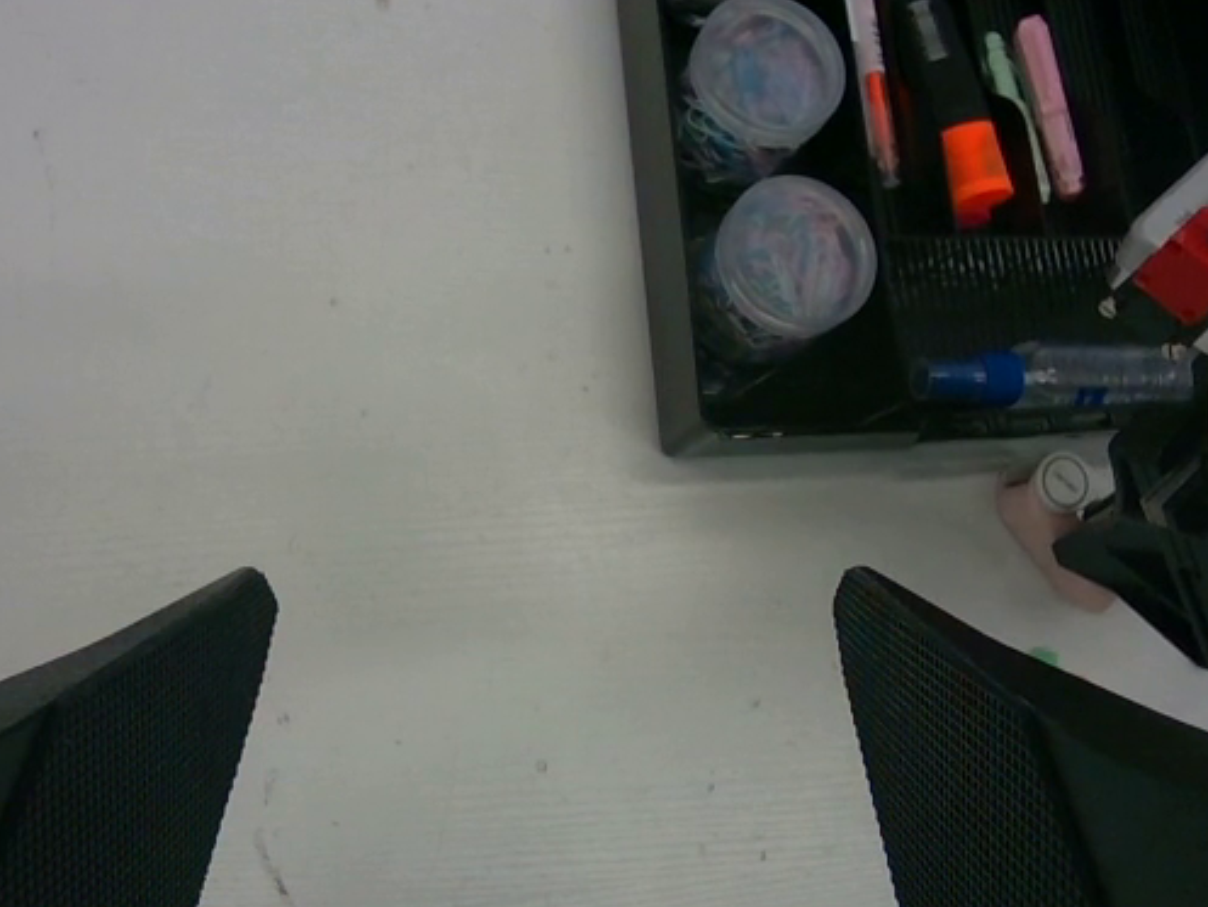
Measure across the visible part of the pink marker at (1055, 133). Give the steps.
Real size ~ 8.5 cm
Opposite edges: (1027, 21), (1072, 198)
Size in pixels = sqrt((1072 - 1027)**2 + (198 - 21)**2) = 183 px
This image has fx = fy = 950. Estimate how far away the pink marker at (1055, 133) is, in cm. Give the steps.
Distance = focal length * real size / size in pixels = 950 * 8.5 / 183 = 44.1 cm
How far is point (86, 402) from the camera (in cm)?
33.5
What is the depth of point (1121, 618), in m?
0.41
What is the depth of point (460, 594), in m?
0.35
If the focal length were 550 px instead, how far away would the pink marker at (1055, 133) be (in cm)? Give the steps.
Distance = focal length * real size / size in pixels = 550 * 8.5 / 183 = 25.5 cm
